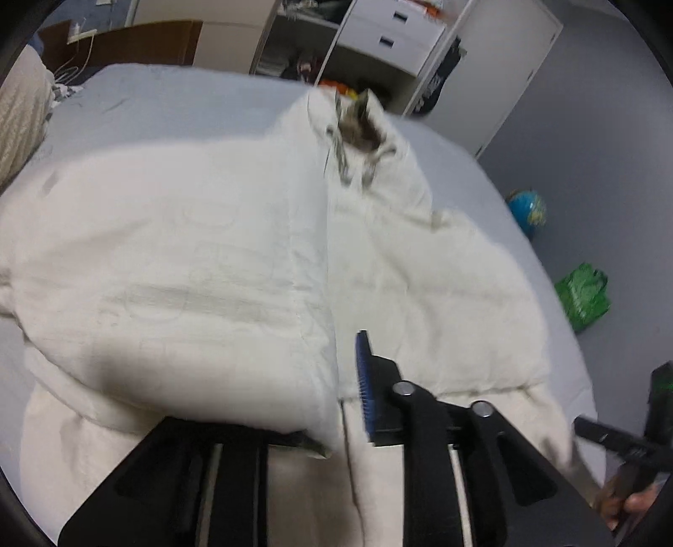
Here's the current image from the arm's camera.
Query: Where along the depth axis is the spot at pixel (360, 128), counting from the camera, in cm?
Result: about 36 centimetres
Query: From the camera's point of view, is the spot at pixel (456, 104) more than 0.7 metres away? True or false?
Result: true
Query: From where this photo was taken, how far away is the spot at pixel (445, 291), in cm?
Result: about 26 centimetres
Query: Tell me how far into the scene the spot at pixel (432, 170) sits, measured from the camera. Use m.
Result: about 0.55 metres
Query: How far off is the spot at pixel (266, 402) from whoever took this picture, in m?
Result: about 0.07 metres
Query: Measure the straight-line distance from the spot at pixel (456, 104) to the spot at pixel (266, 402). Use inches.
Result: about 92 inches
